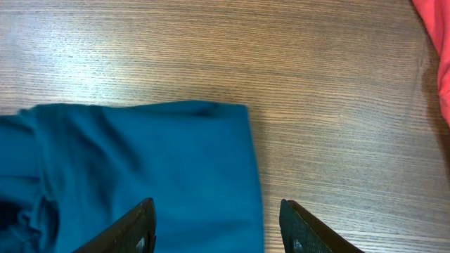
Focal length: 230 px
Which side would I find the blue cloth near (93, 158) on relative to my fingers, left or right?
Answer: left
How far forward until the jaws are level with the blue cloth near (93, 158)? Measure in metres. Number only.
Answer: 0.135
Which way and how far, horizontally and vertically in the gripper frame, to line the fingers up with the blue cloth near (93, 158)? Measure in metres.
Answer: left by 0.141; down by 0.063
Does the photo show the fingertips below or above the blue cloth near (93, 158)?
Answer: below
